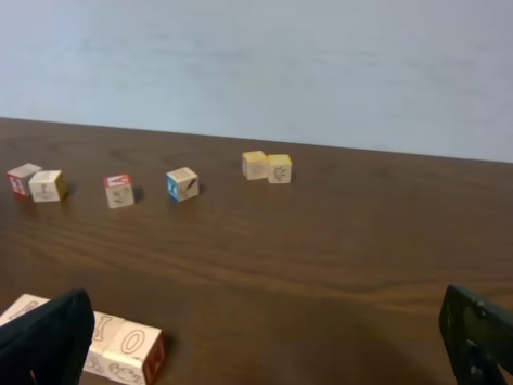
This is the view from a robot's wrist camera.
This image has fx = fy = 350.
0.027 m wide hole, the block seen at (181, 178) pass or not
no
Tell me the distance from the camera to the block seen at (181, 178).
roughly 0.435 m
how far is the end whitish-topped wooden letter cube seen at (116, 183) from the block seen at (181, 178) in real life
roughly 0.076 m
